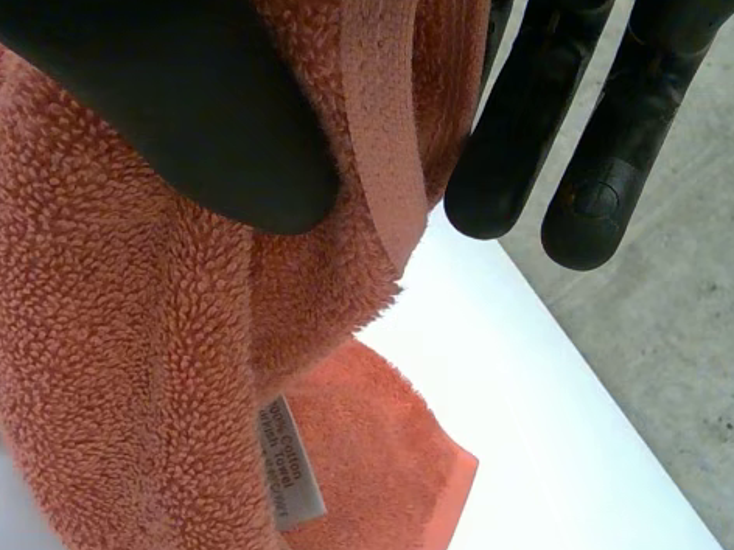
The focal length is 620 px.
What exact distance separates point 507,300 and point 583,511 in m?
0.240

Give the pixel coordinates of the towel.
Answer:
(103, 396)

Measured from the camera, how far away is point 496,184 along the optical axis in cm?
13.1

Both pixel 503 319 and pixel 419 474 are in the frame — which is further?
pixel 503 319

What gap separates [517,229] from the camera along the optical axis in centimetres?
74.5

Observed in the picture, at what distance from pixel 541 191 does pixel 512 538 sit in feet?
1.499

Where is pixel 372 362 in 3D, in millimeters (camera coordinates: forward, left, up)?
(375, -4, -53)

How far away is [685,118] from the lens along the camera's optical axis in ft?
2.060

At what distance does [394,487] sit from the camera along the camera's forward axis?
319 mm

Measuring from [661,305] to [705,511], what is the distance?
206mm

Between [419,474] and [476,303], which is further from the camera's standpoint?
[476,303]

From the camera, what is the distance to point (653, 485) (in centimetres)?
56.9

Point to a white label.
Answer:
(293,463)

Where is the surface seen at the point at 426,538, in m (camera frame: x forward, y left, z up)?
(0.312, -0.030, -0.133)

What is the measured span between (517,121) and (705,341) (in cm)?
57.0

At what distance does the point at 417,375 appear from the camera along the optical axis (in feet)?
1.370

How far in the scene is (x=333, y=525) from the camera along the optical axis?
0.281 m

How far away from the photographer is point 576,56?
0.444 feet

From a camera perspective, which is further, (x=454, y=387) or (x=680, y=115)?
(x=680, y=115)
